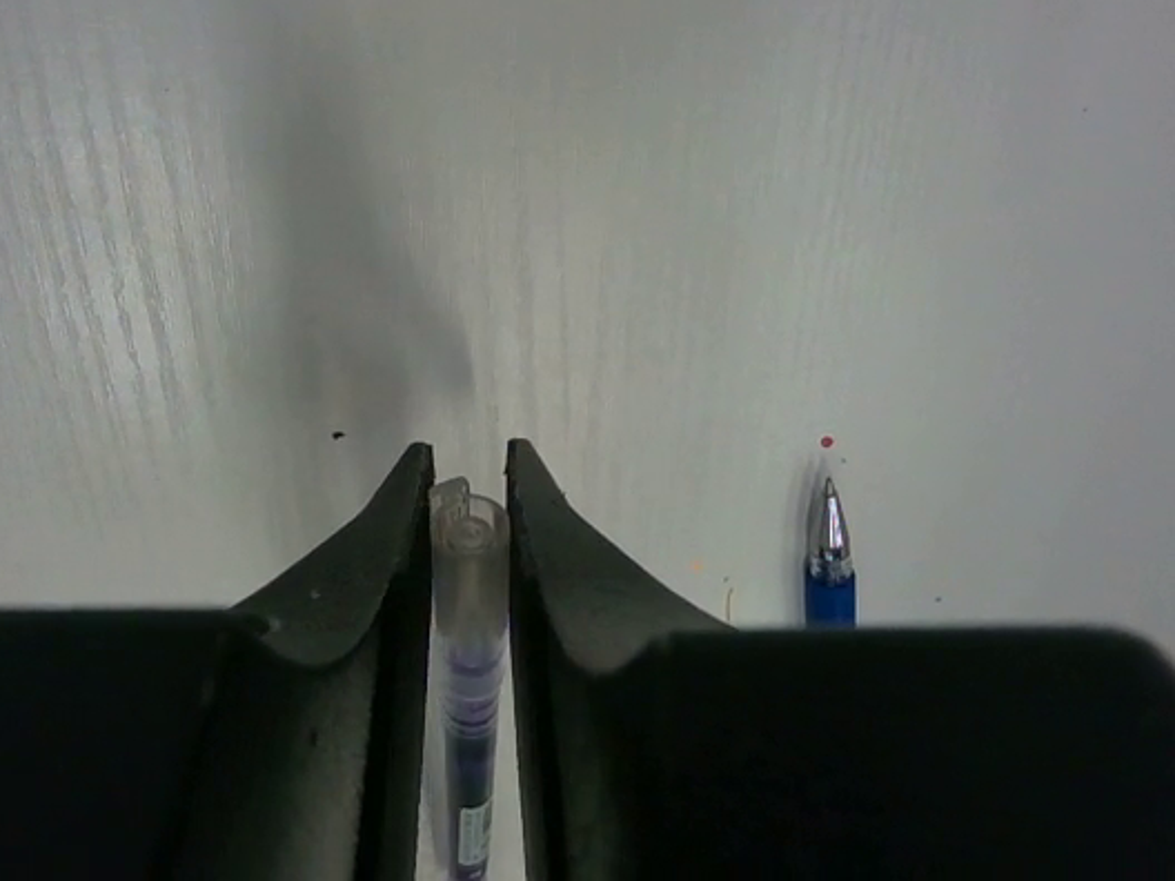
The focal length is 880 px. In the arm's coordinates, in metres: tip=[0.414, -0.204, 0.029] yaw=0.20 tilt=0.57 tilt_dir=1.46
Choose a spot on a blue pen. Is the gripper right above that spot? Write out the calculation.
Blue pen: pixel (831, 581)
Where the gripper would land: (466, 459)
Gap right in the picture: about 0.085 m
Gap up in the picture: about -0.046 m
Picture right, in the arm's axes = (cos(yaw), sin(yaw)) = (cos(0.20), sin(0.20)) = (0.980, 0.199)
Picture up, in the arm's axes = (-sin(yaw), cos(yaw)) = (-0.199, 0.980)
Move = gap right * picture right + gap up * picture up = 0.085 * (0.980, 0.199) + (-0.046) * (-0.199, 0.980) = (0.092, -0.028) m
New position = tip + move = (0.414, -0.204) + (0.092, -0.028) = (0.506, -0.232) m
Distance to move = sqrt(0.092^2 + (-0.028)^2) = 0.096 m
Lined up (within 0.02 m)? 0.096 >= 0.02, so no
